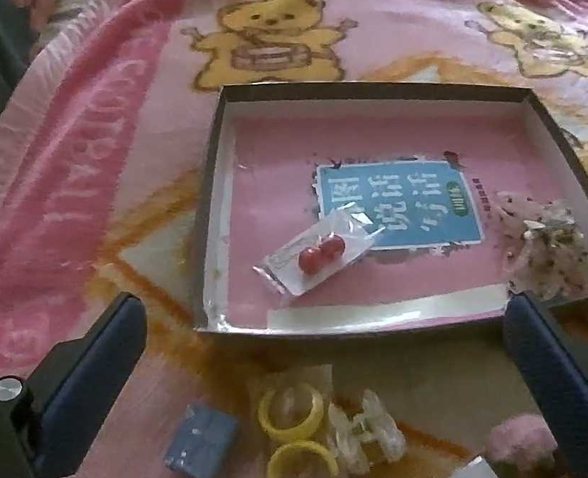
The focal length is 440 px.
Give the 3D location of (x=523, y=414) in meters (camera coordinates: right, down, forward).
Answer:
(0.140, 0.116, 0.235)

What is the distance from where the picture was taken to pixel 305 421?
0.219m

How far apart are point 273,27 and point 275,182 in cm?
25.2

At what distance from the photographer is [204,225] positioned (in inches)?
11.37

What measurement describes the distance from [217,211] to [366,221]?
0.109 meters

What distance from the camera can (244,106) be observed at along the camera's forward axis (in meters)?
0.375

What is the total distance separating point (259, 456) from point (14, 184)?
313 millimetres

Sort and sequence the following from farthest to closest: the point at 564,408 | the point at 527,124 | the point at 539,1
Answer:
the point at 539,1
the point at 527,124
the point at 564,408

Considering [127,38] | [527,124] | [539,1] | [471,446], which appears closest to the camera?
[471,446]

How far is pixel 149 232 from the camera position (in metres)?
0.323

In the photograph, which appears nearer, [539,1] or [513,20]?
[513,20]

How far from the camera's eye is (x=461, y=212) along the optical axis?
1.068ft

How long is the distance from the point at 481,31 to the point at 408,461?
0.524 metres

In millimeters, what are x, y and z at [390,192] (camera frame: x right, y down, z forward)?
(75, -35, 335)

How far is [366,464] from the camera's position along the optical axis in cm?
20.9

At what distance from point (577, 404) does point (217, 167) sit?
30.1 cm

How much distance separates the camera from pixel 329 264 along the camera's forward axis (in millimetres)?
290

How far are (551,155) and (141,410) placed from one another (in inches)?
15.18

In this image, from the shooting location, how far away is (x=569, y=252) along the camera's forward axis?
10.67 inches

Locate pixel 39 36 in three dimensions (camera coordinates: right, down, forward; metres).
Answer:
(-0.290, -0.214, 0.395)

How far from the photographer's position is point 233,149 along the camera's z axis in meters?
0.367

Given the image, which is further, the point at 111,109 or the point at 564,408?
the point at 111,109

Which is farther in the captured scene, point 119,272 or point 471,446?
point 119,272
